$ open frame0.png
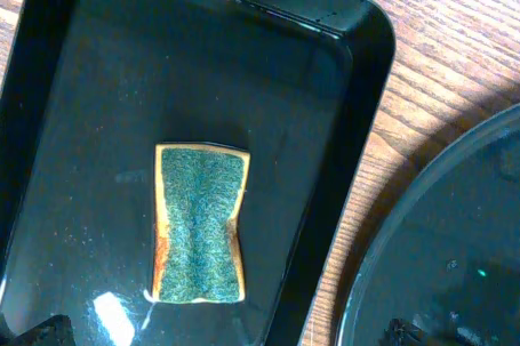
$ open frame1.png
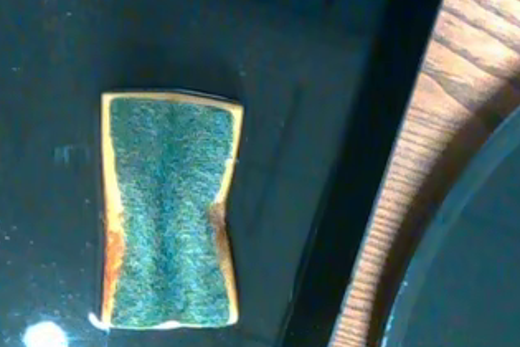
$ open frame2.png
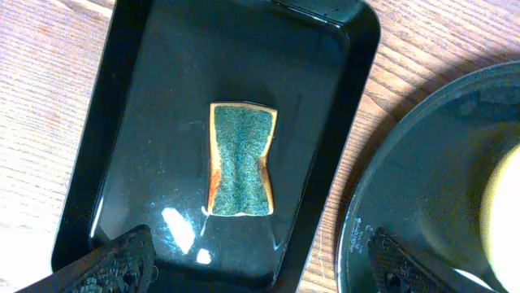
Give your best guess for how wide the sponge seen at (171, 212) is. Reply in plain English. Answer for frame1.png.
4.9 centimeters wide.
